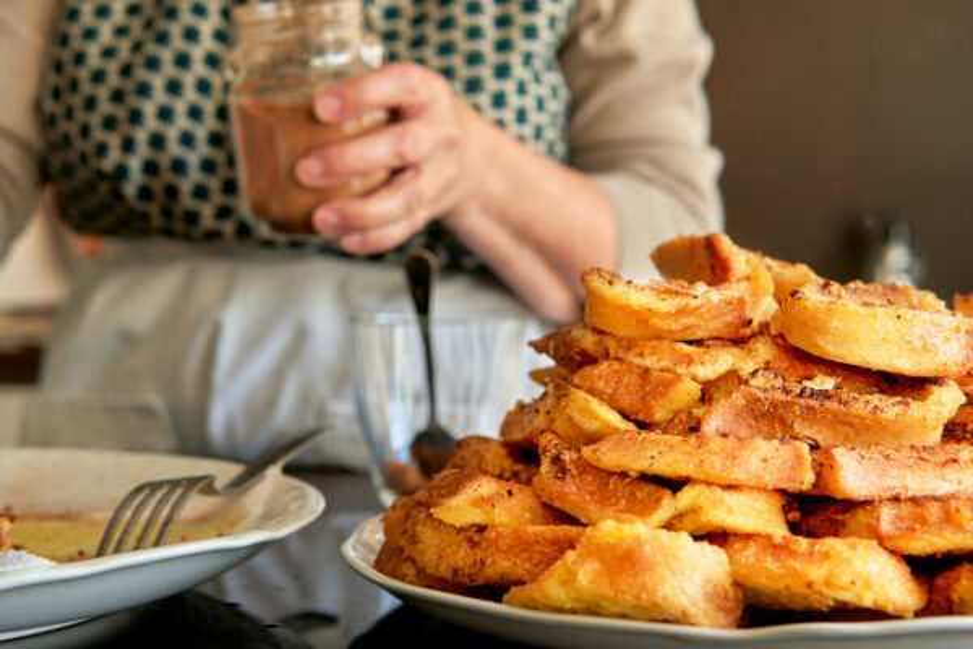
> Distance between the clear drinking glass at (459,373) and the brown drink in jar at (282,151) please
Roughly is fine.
Best guess: 155mm.
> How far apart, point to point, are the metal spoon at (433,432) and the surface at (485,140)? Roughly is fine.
Looks like 295mm.
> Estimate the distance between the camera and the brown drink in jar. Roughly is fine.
I'd estimate 928mm.
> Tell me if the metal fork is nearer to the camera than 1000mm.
Yep.
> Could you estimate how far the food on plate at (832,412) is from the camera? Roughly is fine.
Estimated at 595mm.
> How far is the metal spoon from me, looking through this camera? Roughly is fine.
Estimated at 868mm.
